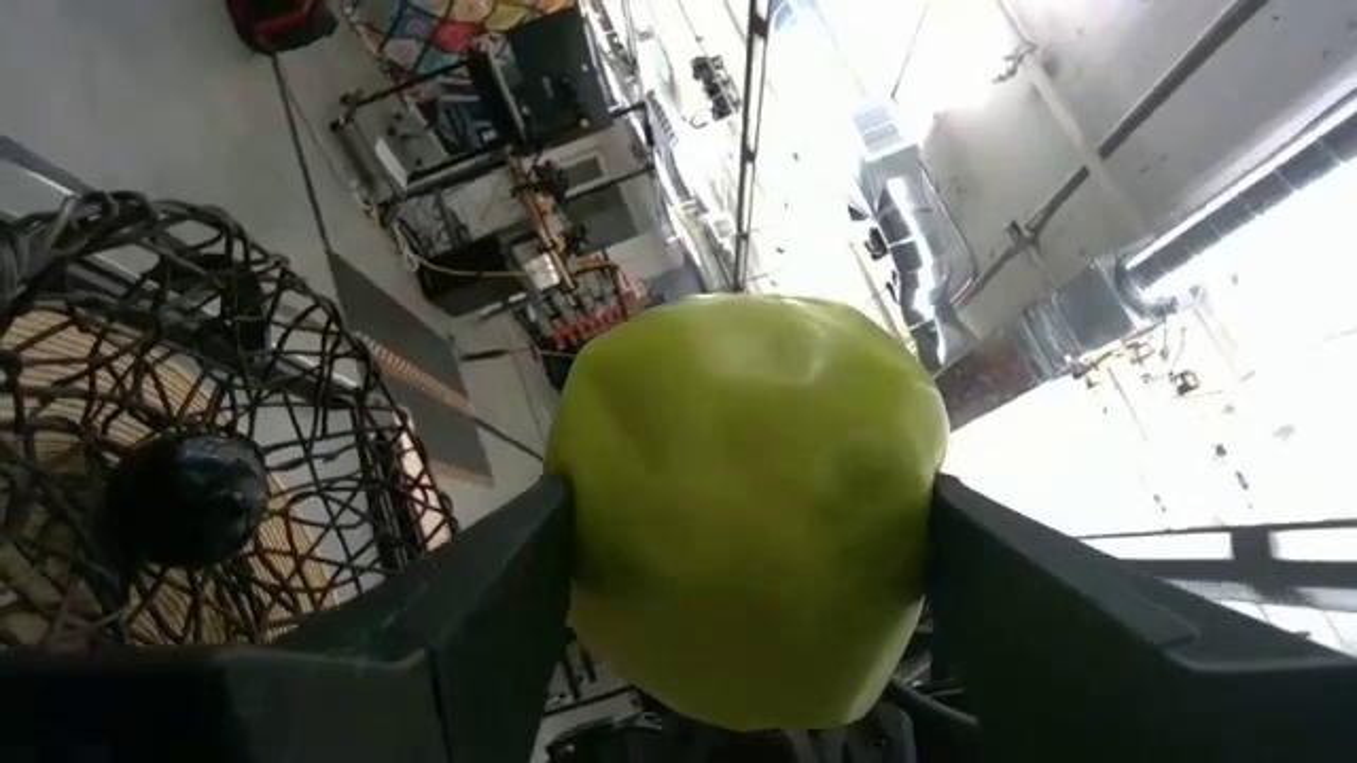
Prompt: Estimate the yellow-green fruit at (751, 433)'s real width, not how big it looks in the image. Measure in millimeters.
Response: 51

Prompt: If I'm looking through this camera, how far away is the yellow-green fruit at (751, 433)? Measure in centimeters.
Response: 9.3

